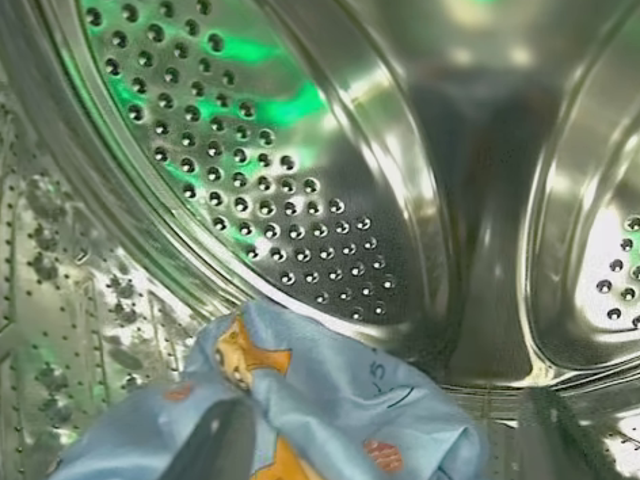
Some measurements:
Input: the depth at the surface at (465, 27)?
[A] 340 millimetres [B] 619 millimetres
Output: A
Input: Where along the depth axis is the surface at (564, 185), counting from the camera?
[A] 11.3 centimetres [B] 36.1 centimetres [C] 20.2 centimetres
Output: B
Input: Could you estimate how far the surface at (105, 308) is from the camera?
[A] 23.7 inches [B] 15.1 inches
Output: B
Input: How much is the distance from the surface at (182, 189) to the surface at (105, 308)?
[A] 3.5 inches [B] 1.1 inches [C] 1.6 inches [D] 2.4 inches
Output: A
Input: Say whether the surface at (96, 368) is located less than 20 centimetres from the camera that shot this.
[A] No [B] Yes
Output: A
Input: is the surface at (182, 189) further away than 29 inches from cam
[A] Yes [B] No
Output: B
